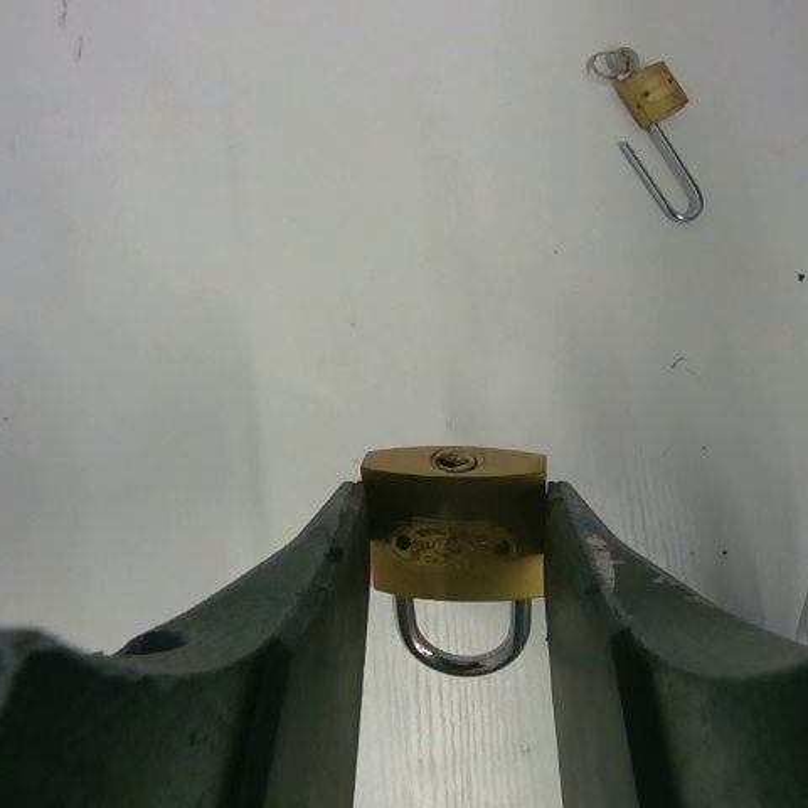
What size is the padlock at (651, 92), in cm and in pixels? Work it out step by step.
True size ~ 2.8 cm
Edge pixels: (638, 71), (666, 117)
Size in the image = sqrt((666 - 638)**2 + (117 - 71)**2) = 54 px
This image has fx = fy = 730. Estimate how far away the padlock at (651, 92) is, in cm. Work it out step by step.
Distance from the camera = focal length * true size / size in the image = 730 * 2.8 / 54 = 37.9 cm
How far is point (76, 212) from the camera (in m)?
0.282
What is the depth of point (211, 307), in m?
0.292
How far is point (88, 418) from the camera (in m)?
0.269
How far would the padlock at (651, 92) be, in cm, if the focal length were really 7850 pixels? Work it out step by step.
Distance from the camera = focal length * true size / size in the image = 7850 * 2.8 / 54 = 407.0 cm
